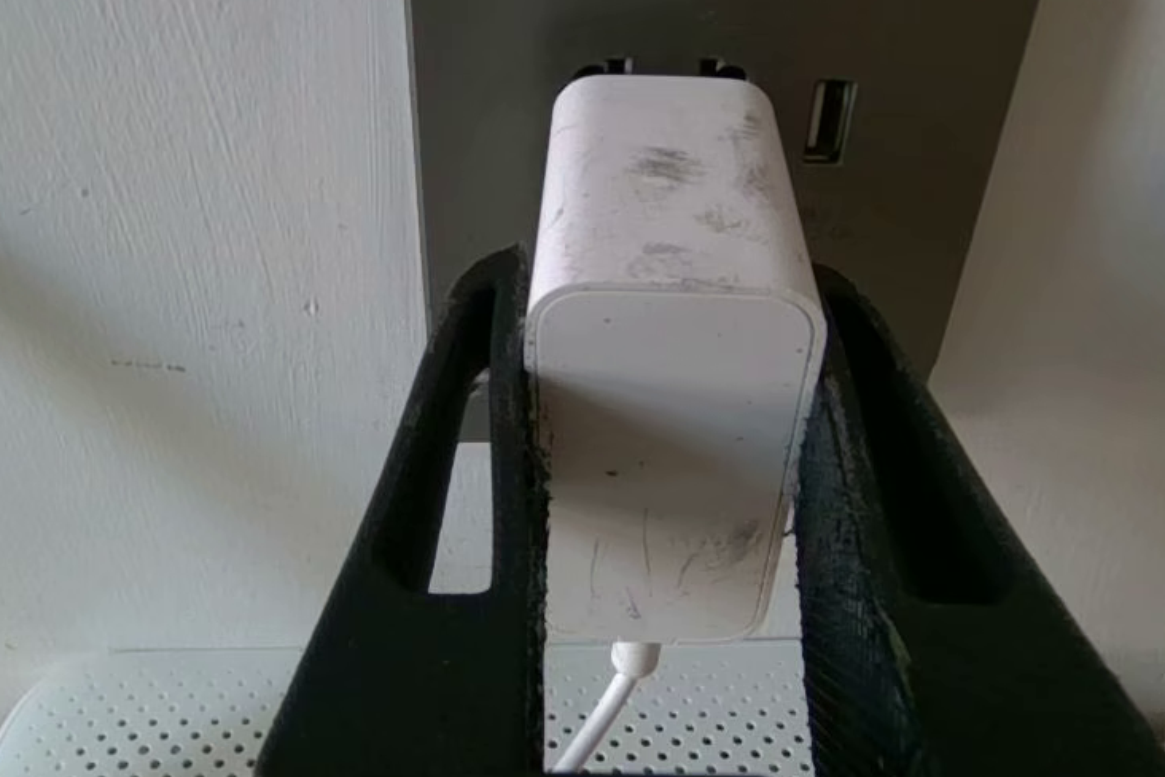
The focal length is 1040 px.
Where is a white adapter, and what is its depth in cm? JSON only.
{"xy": [674, 330], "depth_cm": 10.1}
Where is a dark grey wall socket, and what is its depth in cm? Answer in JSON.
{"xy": [864, 11], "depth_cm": 14.5}
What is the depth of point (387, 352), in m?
0.182
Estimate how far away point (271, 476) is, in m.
0.196
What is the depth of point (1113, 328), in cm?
19.1
